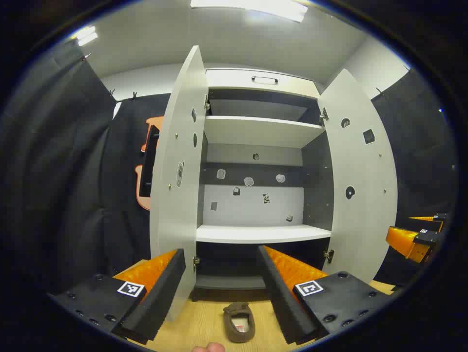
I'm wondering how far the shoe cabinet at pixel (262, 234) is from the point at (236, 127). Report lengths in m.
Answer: 0.487
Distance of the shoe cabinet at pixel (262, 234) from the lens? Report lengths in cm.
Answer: 53.5
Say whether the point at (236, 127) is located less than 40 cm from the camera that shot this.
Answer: No
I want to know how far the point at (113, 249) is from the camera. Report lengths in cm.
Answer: 71.0
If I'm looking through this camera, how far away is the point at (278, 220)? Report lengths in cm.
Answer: 76.3
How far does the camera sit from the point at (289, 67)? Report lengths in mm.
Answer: 1720
